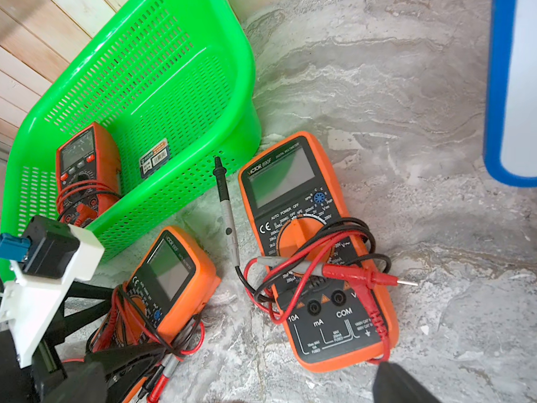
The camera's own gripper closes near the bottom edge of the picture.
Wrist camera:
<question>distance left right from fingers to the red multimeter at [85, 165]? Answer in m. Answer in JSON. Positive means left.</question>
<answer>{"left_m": 0.211}</answer>
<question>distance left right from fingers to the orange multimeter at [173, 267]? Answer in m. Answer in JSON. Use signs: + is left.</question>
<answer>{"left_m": 0.067}</answer>
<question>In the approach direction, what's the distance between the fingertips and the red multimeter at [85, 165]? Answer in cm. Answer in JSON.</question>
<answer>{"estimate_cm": 31.9}</answer>
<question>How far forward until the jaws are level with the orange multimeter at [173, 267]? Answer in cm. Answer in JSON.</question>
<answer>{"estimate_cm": 17.0}</answer>
